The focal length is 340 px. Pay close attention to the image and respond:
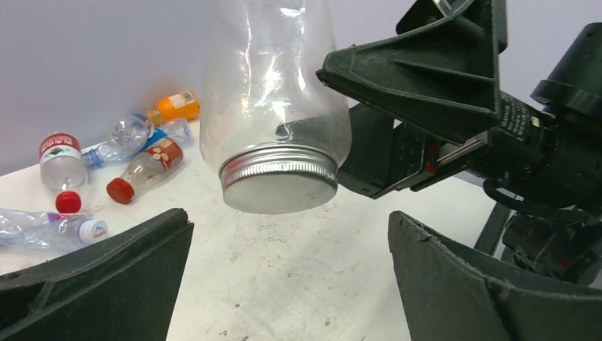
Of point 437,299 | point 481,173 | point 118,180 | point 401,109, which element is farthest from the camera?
point 118,180

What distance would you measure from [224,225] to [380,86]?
16.20 inches

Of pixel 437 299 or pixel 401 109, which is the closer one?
pixel 437 299

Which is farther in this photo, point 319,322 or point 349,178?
point 319,322

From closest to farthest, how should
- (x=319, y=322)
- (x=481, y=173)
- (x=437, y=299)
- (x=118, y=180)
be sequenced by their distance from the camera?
(x=437, y=299) → (x=481, y=173) → (x=319, y=322) → (x=118, y=180)

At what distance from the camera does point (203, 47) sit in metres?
0.829

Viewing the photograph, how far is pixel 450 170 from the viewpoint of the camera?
20.2cm

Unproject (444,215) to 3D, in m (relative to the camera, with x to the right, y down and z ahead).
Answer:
(0.243, 0.076, 0.570)

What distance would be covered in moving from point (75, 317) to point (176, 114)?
74.8 centimetres

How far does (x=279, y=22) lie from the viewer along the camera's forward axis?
6.34 inches

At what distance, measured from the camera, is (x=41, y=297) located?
64 millimetres

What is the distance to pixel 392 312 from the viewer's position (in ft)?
1.327

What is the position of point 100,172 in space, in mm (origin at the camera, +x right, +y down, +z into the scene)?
(-367, 4, 609)

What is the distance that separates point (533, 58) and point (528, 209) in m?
0.453

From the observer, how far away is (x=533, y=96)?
9.36 inches

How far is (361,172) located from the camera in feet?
0.734

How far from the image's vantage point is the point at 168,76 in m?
0.784

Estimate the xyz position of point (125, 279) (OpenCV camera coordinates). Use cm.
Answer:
(-5.0, 3.1, 9.4)

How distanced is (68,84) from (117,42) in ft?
0.409

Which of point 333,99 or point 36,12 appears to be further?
point 36,12

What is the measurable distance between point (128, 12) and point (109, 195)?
0.371 meters

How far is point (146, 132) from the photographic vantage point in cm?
60.7

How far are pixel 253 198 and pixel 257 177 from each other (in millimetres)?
19
